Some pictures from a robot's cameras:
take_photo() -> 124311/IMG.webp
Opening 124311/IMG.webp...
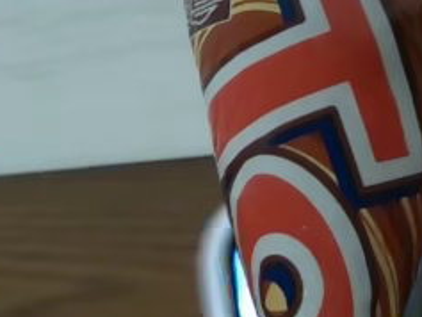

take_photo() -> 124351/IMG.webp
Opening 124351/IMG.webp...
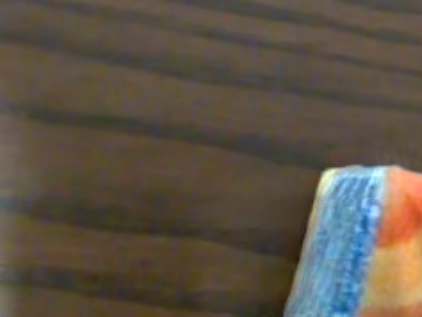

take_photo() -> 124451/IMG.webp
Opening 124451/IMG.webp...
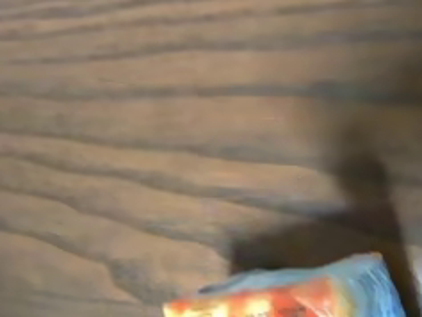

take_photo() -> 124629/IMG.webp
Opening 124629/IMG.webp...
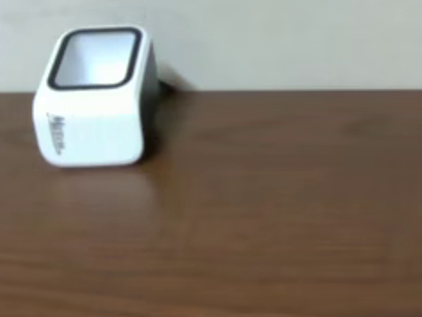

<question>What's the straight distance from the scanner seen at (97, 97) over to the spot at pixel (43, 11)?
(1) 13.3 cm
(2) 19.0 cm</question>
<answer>2</answer>
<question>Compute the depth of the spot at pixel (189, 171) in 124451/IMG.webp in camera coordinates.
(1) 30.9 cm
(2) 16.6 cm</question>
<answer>2</answer>
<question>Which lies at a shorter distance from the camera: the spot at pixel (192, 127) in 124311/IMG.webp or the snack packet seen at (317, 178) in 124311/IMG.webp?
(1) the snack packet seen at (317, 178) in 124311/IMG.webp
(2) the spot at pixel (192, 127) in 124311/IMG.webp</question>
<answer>1</answer>
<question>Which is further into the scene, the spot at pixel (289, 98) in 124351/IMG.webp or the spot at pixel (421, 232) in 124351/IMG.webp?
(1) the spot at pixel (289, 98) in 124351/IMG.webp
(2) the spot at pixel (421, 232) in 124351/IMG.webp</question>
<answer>1</answer>
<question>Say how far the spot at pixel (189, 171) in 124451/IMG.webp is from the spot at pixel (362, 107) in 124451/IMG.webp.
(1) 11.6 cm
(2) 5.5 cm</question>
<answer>2</answer>
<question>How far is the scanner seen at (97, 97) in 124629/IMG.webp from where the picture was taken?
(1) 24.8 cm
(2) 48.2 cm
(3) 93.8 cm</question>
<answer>2</answer>
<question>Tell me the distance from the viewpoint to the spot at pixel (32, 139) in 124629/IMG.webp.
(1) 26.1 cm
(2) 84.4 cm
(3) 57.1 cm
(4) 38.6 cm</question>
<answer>3</answer>
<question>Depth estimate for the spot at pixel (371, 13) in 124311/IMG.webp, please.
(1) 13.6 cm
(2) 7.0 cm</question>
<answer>2</answer>
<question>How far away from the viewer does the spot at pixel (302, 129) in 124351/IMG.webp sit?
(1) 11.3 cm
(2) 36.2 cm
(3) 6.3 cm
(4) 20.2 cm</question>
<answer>1</answer>
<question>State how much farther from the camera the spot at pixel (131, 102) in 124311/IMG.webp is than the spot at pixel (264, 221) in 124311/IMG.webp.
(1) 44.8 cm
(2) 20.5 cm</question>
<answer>2</answer>
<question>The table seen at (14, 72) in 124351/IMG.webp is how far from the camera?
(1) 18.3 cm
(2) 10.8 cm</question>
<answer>2</answer>
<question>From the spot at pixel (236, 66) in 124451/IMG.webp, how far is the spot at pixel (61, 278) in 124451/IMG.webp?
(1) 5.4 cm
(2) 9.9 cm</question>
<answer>2</answer>
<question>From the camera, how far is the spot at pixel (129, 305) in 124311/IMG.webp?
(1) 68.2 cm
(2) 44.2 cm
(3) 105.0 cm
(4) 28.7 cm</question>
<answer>4</answer>
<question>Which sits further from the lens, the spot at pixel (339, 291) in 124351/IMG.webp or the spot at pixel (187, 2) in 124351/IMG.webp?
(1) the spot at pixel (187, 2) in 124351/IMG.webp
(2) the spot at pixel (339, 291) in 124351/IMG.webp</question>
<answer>1</answer>
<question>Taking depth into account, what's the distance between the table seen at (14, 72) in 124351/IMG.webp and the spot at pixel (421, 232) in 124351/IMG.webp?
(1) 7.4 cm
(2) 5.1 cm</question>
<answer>1</answer>
